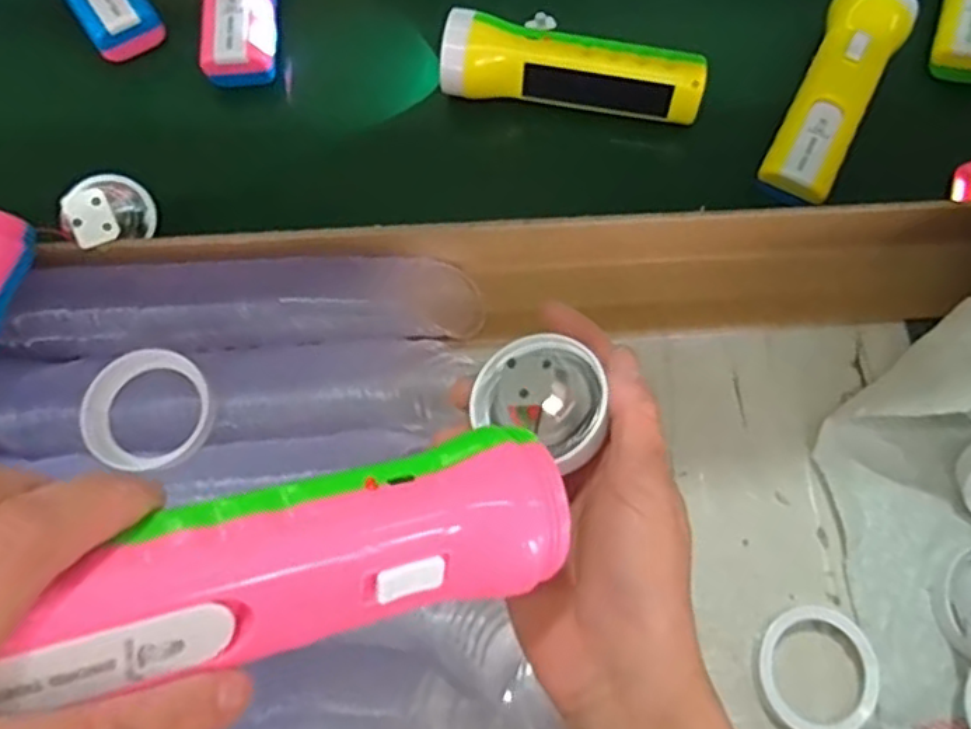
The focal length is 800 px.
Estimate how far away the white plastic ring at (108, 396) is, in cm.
36.6
